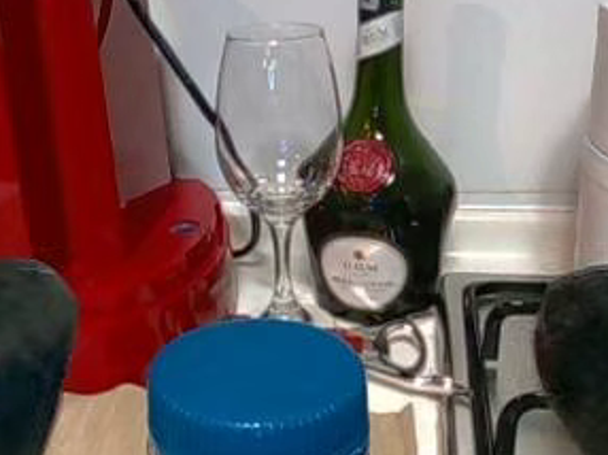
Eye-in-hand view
**Seen from the camera, which is farther off, the dark green bottle seen at column 375, row 198 or point column 538, row 256?**
point column 538, row 256

**How far into the scene is point column 113, row 220, counting from the camera, in millimeters? Digits only.**
511

**i need the depth for point column 598, row 139
(in millimeters) Digits only.**
448

**From this vantage point, how far off is point column 213, row 383, in millimeters? Digits only.**
122

